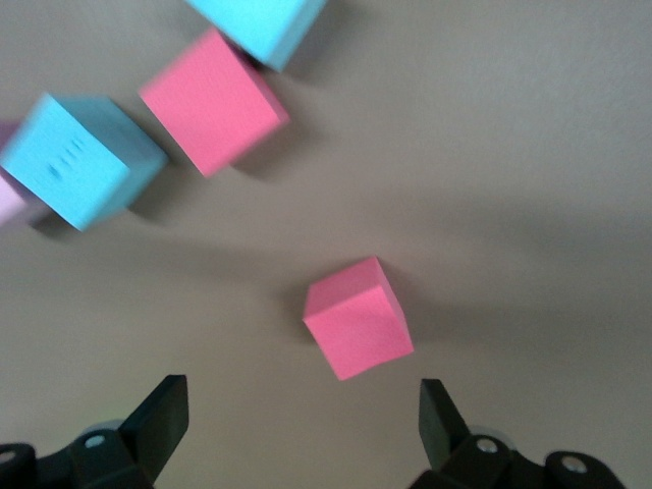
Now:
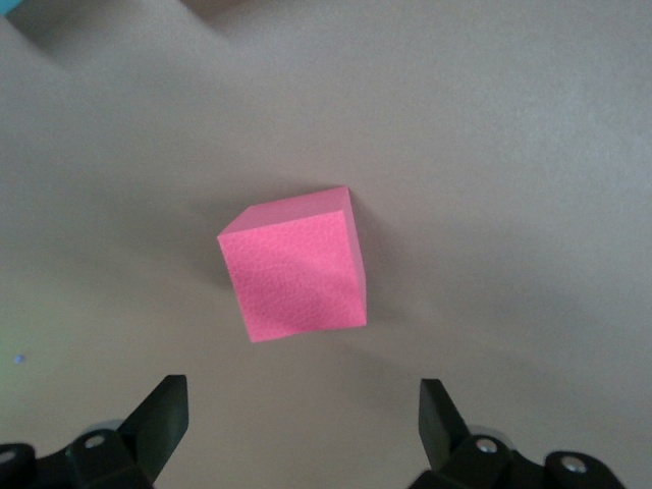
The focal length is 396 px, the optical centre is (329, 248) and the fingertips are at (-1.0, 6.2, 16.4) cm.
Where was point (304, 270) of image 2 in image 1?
[364, 327]
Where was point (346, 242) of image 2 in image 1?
[388, 304]
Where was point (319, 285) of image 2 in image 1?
[376, 334]
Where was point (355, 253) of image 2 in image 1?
[395, 308]
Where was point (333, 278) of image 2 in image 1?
[385, 327]
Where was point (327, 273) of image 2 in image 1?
[380, 325]
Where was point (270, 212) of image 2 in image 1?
[329, 291]
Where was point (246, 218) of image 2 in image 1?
[315, 299]
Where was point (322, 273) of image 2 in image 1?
[376, 326]
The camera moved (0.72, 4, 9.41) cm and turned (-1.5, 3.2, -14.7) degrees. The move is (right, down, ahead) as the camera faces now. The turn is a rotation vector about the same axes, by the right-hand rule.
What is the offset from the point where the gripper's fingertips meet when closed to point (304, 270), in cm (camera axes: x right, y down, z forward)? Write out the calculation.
Match in image 1: (364, 327)
Lens distortion: small
With the camera's turn undone = (364, 327) rotated by (1.5, -3.2, 14.7) degrees = (322, 320)
Parallax in y = 320 - 270 = 50 px
Pixels from centre = 320 - 248 = 72 px
Depth = (focal length * move down - pixels from centre * move ahead) / parallax = (396 * 4 - 72 * 9.41) / 50 = (1584 - 677.52) / 50 = 906.48 / 50 = 18.1 cm
Right of the camera = (x - centre x) * depth / focal length = (304 - 329) * 18.1 / 396 = -1.1 cm
Down from the camera = (y - centre y) * depth / focal length = (270 - 248) * 18.1 / 396 = 1.0 cm
Offset = (right, down, depth) - fingertips = (-1.1, 1.0, 18.1) - (-1.0, 6.2, 16.4) = (-0.1, -5.2, 1.7) cm
If I closed now, would that point be between the fingertips? no
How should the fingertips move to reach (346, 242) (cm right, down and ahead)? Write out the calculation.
Match in image 1: (388, 304)
Lens distortion: small
With the camera's turn undone = (388, 304) rotated by (1.5, -3.2, 14.7) degrees = (351, 303)
Parallax in y = 303 - 242 = 61 px
Pixels from centre = 303 - 248 = 55 px
Depth = (focal length * move down - pixels from centre * move ahead) / parallax = (396 * 4 - 55 * 9.41) / 61 = (1584 - 517.55) / 61 = 1066.45 / 61 = 17.5 cm
Right of the camera = (x - centre x) * depth / focal length = (346 - 329) * 17.5 / 396 = 0.8 cm
Down from the camera = (y - centre y) * depth / focal length = (242 - 248) * 17.5 / 396 = -0.3 cm
Offset = (right, down, depth) - fingertips = (0.8, -0.3, 17.5) - (-1.0, 6.2, 16.4) = (1.8, -6.5, 1.1) cm
If I closed now, would that point be between the fingertips? no
